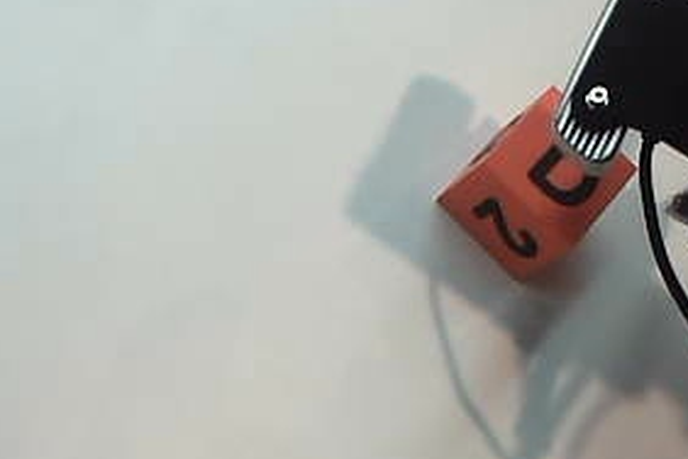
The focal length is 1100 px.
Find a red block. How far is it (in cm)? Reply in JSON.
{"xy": [523, 196], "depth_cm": 44.2}
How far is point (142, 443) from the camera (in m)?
0.411
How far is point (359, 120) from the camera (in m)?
0.484
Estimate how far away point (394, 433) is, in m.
0.444
